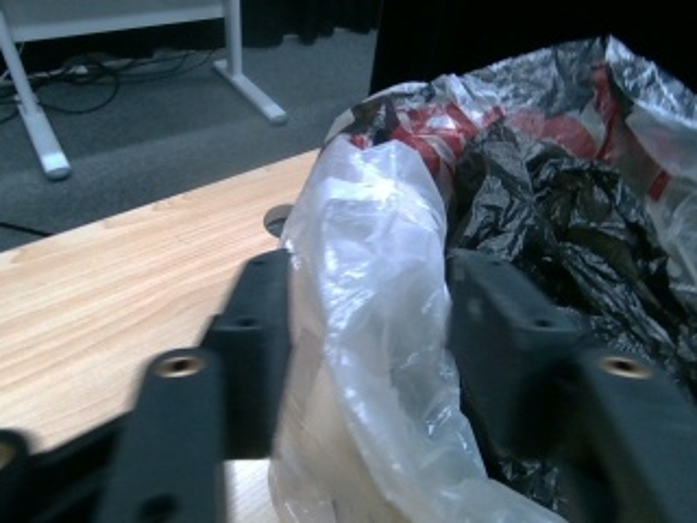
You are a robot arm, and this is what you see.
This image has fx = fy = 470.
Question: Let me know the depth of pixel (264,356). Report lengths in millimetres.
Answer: 75mm

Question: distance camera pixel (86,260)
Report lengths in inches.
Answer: 14.8in

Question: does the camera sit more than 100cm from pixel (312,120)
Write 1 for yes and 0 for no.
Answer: 1

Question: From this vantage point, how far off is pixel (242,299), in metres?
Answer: 0.083m

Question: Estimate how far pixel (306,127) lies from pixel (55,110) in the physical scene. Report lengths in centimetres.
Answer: 86.5cm

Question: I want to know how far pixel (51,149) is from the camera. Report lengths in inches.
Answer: 54.1in

